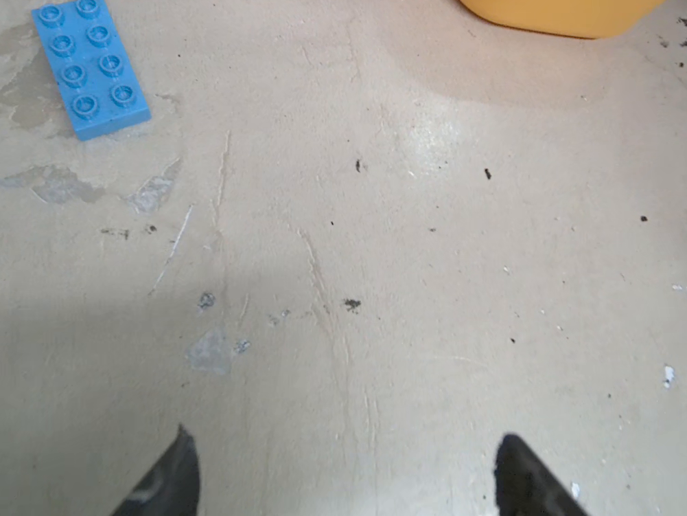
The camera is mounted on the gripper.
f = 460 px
(1) Of two statements, 'the flat blue lego located at [89, 66] is left of the centre' and 'the flat blue lego located at [89, 66] is right of the centre', which is false, the second or the first?
Solution: the second
(2) For someone facing the lens head-on, which arm, left or right, would have to reach across their body to touch the flat blue lego located at [89, 66]?
Solution: left
